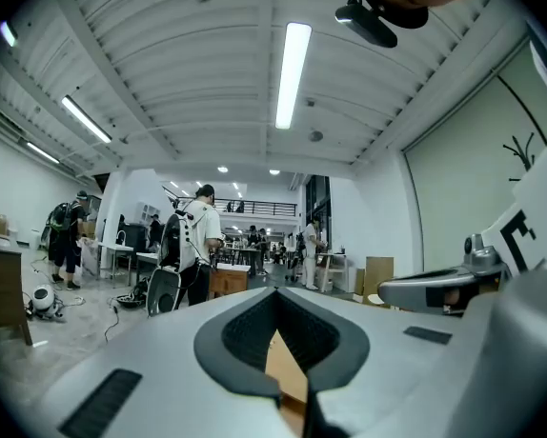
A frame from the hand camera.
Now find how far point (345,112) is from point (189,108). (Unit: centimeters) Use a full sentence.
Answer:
The distance separating point (189,108) and point (345,112) is roughly 222.3 cm.
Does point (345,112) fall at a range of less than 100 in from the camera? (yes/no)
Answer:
Yes.
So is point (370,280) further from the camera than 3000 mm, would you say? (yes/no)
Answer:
No.
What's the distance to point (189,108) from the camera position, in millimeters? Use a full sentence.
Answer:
The distance from the camera to point (189,108) is 1605 mm.
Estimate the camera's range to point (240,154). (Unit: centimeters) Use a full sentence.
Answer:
Relative to the camera, point (240,154) sits at a depth of 265.6 cm.
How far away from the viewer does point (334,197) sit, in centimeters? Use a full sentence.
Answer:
From the lens, point (334,197) is about 389.9 cm away.
